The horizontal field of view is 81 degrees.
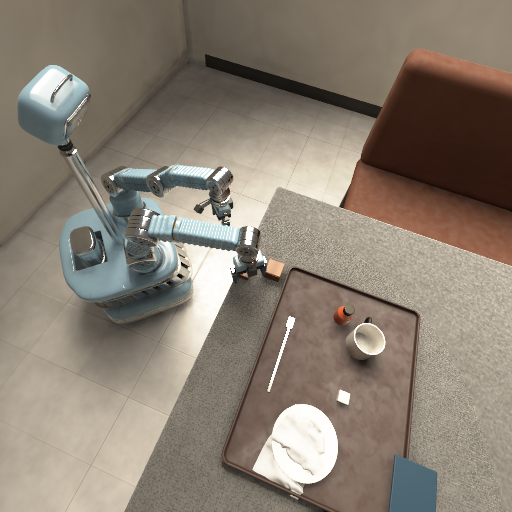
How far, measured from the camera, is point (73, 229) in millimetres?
1431

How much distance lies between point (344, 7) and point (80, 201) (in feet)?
8.164

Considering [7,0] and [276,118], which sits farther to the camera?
[276,118]

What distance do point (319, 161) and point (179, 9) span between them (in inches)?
74.87

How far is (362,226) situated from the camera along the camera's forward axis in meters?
1.282

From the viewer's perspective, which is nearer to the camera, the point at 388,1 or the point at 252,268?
the point at 252,268

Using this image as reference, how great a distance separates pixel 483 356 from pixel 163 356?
1441 millimetres

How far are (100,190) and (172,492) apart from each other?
1.990 meters

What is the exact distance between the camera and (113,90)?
229.4 cm

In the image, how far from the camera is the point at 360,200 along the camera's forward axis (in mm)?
1630

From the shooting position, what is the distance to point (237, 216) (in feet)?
7.063

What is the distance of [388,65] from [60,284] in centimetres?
300.3

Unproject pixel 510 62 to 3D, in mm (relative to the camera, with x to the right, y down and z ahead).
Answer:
(1909, -1452, 2228)

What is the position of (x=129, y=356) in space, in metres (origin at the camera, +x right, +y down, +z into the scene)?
(-0.686, 0.545, 1.609)

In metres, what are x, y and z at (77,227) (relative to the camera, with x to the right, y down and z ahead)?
(-0.864, -0.138, 1.438)

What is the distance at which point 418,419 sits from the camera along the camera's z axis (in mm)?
916

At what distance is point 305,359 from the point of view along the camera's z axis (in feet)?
3.174

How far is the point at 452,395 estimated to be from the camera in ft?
3.151

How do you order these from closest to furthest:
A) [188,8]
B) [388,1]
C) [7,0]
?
[7,0] < [388,1] < [188,8]

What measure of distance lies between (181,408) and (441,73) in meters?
1.663

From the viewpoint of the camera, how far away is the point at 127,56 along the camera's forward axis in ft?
7.567

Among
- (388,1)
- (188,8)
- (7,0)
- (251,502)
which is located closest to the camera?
(251,502)

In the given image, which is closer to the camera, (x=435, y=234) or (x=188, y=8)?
(x=435, y=234)
